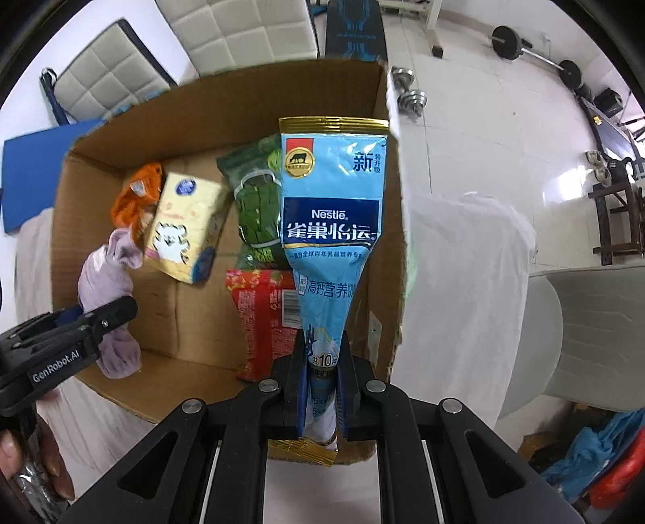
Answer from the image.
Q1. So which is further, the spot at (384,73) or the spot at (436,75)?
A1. spot at (436,75)

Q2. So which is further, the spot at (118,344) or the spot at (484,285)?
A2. spot at (484,285)

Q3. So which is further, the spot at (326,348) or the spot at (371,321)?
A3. spot at (371,321)

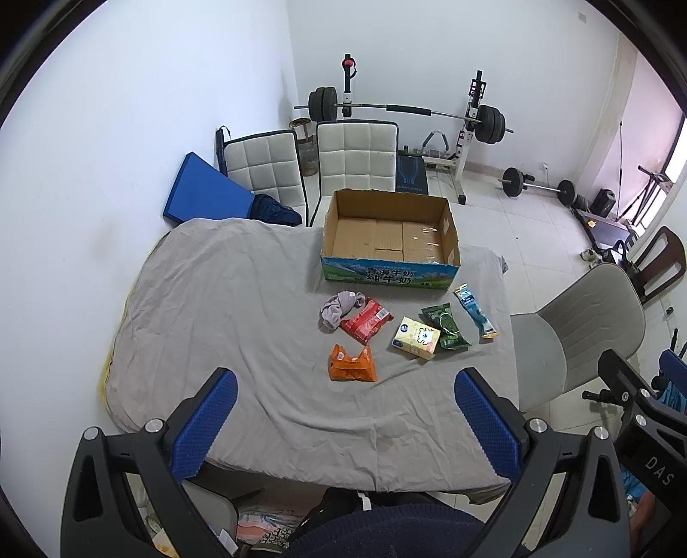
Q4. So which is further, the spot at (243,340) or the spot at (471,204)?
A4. spot at (471,204)

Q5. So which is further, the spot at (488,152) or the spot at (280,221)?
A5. spot at (488,152)

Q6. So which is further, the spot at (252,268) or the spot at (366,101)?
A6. spot at (366,101)

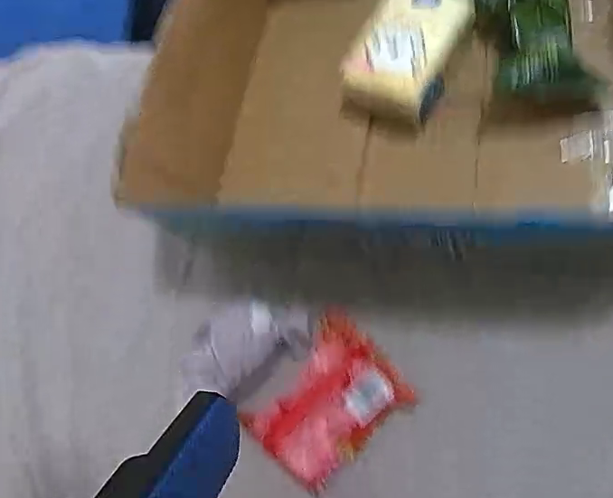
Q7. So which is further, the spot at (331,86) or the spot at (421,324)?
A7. spot at (331,86)

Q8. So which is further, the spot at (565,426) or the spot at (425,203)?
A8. spot at (425,203)

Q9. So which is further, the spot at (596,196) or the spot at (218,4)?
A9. spot at (218,4)

